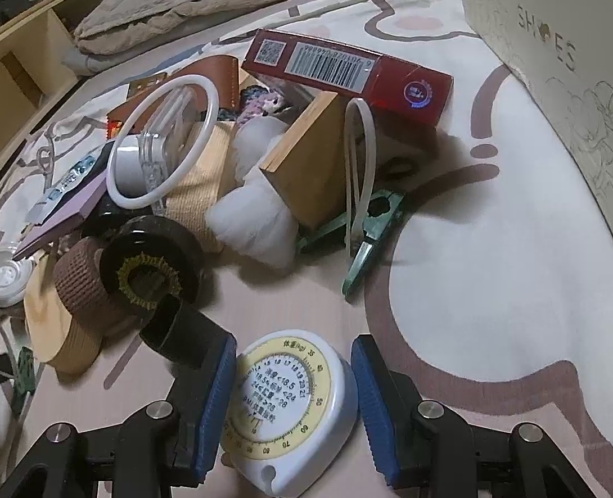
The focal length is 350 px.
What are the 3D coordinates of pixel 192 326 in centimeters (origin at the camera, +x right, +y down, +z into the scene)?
(-4.2, 2.8, 12.0)

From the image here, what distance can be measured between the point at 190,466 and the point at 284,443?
3.6 centimetres

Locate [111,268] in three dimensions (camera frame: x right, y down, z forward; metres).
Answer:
(-0.087, 0.009, 0.138)

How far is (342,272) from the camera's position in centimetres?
13.7

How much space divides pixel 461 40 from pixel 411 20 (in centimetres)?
6.7

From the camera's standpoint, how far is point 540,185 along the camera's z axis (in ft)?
0.410

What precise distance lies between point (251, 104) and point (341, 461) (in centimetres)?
20.6

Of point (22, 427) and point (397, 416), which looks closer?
point (397, 416)

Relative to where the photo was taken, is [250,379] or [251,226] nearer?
[250,379]

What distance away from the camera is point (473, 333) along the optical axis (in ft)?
0.333

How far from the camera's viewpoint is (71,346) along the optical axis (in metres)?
0.141

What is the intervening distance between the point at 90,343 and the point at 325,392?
13.1 cm

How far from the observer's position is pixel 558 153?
0.133 m

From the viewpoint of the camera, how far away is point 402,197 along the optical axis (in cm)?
13.9

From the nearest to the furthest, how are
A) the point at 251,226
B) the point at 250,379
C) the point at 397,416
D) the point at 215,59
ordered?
the point at 397,416 → the point at 250,379 → the point at 251,226 → the point at 215,59

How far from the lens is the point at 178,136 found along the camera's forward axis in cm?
15.6

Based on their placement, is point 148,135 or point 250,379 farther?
point 148,135

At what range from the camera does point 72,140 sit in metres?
0.400

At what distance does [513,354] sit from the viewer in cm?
9.1

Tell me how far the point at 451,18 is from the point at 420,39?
60 millimetres

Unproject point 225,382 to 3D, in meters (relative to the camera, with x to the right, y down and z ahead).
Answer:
(-0.024, 0.039, 0.096)

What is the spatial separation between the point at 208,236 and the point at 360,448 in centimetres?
10.8

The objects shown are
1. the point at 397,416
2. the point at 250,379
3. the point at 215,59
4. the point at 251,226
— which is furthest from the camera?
the point at 215,59
